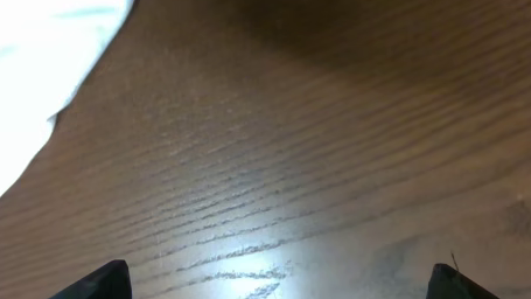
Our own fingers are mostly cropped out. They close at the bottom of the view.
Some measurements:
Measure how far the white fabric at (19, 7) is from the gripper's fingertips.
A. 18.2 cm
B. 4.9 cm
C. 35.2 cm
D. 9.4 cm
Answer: A
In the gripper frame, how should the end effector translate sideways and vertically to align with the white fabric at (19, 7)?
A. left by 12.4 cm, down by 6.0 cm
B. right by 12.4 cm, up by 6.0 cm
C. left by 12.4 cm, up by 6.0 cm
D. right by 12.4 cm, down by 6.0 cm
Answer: C
